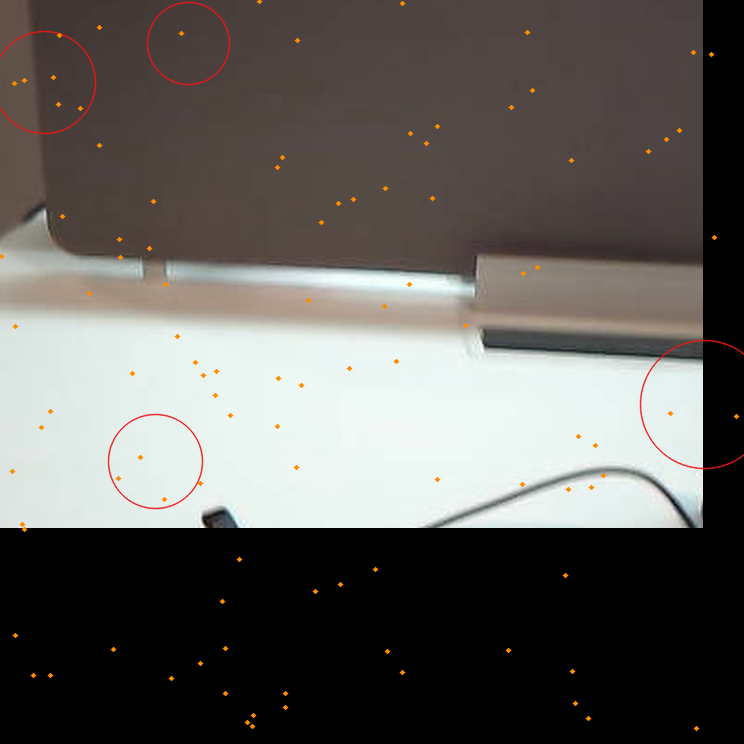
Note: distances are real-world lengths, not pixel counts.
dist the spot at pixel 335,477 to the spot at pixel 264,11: 44 centimetres
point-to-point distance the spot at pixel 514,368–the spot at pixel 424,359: 7 centimetres
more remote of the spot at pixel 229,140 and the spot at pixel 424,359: The spot at pixel 229,140
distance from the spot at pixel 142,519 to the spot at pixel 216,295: 37 centimetres
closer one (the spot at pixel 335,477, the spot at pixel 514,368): The spot at pixel 335,477
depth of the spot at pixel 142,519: 46 centimetres
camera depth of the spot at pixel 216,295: 81 centimetres
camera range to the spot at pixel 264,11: 76 centimetres
